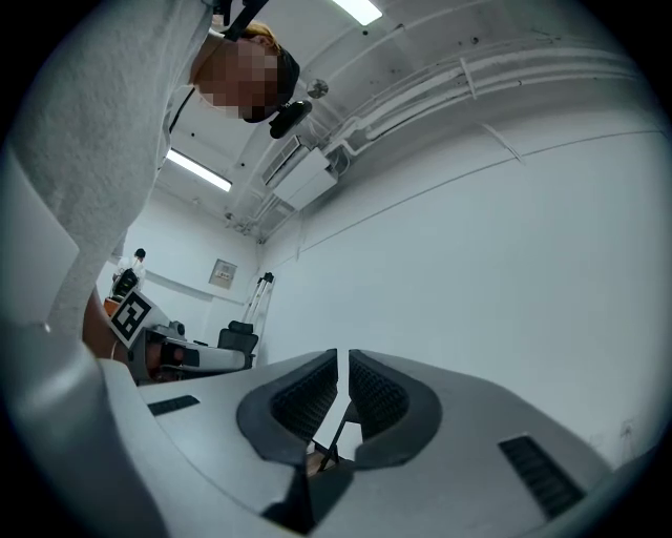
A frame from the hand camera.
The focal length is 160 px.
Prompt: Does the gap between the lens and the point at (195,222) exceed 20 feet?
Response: Nope

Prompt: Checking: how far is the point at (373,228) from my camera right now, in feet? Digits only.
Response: 4.5

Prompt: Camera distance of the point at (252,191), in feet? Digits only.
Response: 8.1

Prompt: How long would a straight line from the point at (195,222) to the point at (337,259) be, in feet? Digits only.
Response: 10.9

